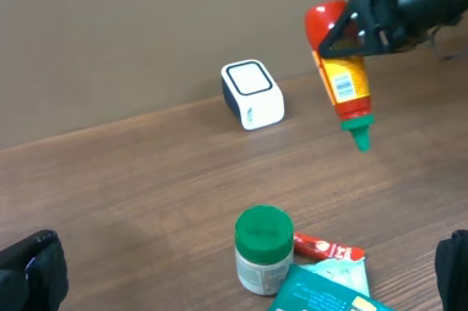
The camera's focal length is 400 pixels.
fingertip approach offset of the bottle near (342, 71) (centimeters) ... 35.8
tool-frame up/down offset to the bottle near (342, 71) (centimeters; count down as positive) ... 8.8
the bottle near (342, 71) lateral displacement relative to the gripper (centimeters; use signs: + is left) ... -9.7
